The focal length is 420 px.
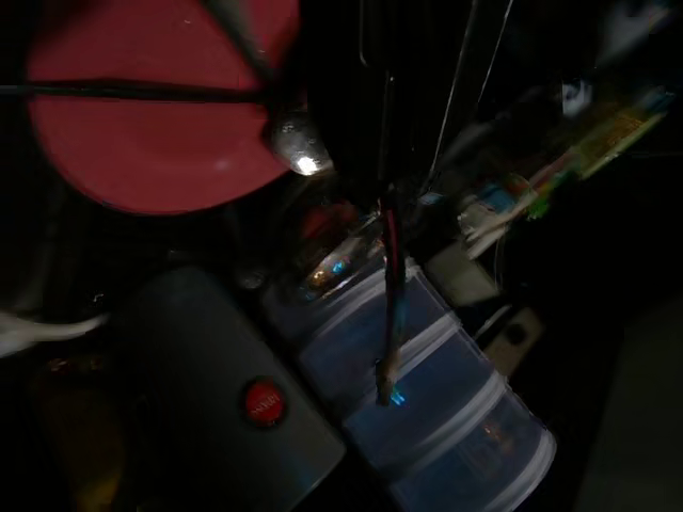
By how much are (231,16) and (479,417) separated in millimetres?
496

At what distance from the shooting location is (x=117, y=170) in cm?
26.0

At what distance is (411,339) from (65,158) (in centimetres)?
43.7

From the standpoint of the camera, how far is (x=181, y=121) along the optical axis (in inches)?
10.43

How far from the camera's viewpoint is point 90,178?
0.821 ft

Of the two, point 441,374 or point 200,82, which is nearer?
point 200,82

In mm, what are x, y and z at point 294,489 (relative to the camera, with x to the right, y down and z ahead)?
(-37, 192, 357)

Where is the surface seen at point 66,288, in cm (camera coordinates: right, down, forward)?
(-23.4, 2.2, 36.3)

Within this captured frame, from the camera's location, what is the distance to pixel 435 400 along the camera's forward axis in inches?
20.77

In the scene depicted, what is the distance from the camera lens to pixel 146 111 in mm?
242

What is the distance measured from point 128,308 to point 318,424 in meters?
0.211

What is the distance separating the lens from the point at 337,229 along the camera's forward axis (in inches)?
14.83

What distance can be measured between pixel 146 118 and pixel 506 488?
1.671 feet

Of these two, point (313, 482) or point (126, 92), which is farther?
point (313, 482)

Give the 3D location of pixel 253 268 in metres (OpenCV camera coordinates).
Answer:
(-0.101, 0.006, 0.510)

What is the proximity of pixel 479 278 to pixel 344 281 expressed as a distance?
1.507 ft

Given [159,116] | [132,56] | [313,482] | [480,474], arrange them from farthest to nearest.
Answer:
[480,474] → [313,482] → [159,116] → [132,56]

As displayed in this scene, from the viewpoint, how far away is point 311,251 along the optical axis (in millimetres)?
377

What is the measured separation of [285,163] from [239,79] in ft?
0.307

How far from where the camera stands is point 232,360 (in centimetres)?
39.3

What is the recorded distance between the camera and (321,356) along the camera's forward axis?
22.42 inches

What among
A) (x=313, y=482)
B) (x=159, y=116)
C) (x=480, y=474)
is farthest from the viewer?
(x=480, y=474)

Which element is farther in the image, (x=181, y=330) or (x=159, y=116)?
(x=181, y=330)
